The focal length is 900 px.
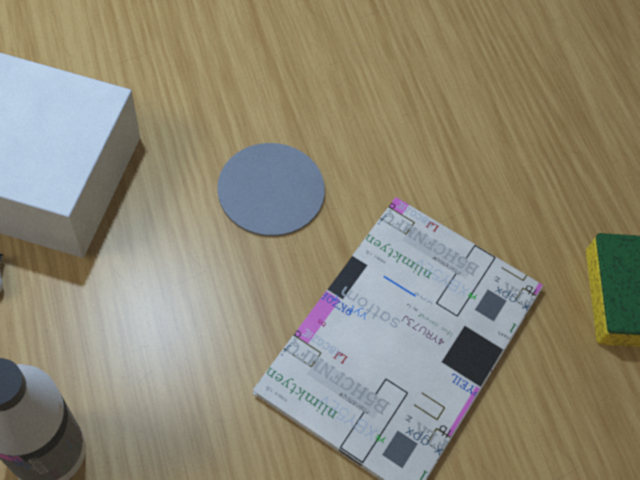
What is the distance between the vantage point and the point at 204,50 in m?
0.88

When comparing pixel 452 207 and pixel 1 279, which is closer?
pixel 1 279

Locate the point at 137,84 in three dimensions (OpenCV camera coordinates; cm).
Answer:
(-17.3, -14.7, 85.5)

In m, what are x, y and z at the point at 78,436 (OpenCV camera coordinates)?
(-0.177, 0.144, 0.661)

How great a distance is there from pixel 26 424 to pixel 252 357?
0.21 m

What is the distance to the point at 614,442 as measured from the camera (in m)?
0.72

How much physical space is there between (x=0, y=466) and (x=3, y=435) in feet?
0.42

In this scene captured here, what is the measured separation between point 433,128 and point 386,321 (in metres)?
0.21

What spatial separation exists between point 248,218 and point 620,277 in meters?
0.32

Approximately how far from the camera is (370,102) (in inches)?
34.04

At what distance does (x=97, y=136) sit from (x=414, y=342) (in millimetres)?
310

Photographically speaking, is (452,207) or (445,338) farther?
(452,207)

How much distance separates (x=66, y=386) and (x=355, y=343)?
0.764 feet

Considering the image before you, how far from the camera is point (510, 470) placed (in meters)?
0.71

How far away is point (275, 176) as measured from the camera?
0.81 meters

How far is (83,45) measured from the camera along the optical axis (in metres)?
0.87

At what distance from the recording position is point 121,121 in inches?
29.96

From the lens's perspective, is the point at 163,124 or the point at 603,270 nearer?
the point at 603,270

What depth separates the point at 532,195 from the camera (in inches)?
32.62

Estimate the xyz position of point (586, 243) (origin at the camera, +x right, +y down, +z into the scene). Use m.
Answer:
(0.239, 0.003, 0.809)

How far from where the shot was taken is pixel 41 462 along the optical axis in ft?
2.03
